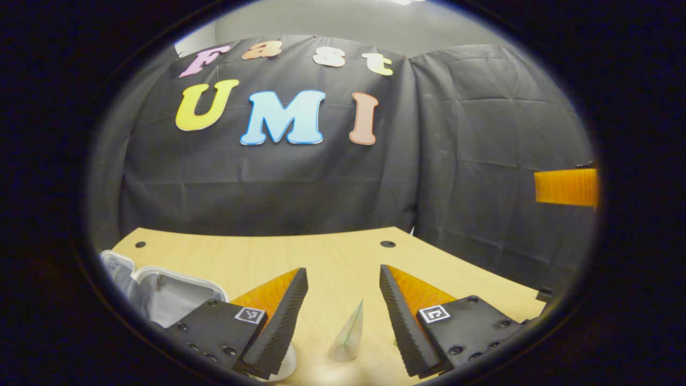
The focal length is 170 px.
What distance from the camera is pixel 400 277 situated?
0.111m

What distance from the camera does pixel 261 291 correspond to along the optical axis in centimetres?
8.8

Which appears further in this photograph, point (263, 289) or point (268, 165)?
point (268, 165)

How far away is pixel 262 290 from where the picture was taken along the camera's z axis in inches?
3.55

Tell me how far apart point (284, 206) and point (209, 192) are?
37.1 cm

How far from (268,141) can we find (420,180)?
0.850 metres

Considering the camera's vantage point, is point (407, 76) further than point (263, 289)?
Yes

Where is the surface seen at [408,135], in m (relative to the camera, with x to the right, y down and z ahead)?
(0.366, -0.379, 0.851)

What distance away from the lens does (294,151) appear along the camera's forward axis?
2.294 feet

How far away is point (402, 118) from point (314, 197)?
695 mm

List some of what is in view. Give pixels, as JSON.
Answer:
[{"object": "suitcase", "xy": [161, 289]}, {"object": "ceiling light", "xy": [404, 2]}, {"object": "pale translucent squeeze tube", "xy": [349, 328]}, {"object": "wooden table", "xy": [322, 262]}]

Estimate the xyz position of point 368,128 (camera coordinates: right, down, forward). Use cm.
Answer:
(13.4, -38.6, 80.9)

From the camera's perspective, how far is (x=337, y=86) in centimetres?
72.4

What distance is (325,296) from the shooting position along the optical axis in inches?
11.29

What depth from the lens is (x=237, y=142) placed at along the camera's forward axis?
0.608 meters

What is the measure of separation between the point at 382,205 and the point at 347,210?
20.8 centimetres

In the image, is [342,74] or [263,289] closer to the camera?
[263,289]

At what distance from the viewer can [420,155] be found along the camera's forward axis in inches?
35.53
